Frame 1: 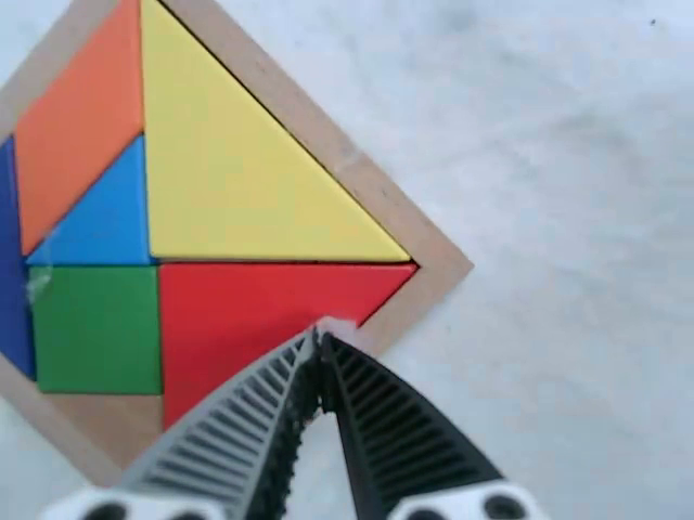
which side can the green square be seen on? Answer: left
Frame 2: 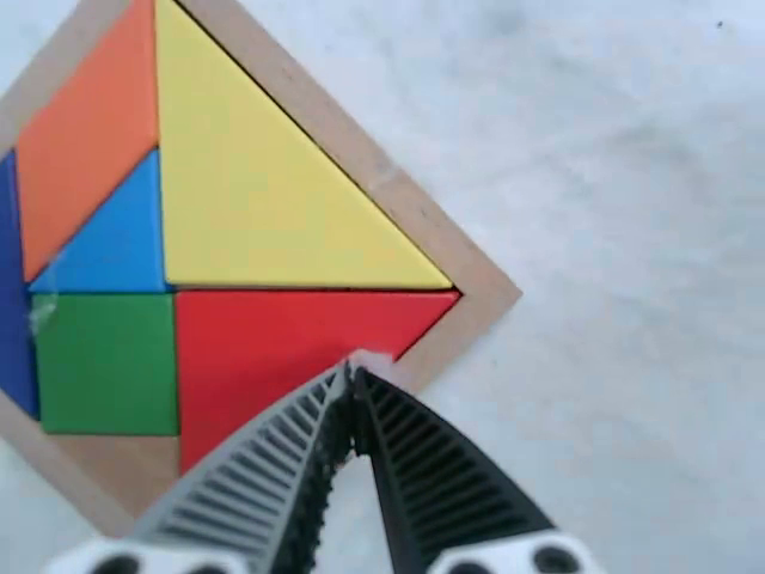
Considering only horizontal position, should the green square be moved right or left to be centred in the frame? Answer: right
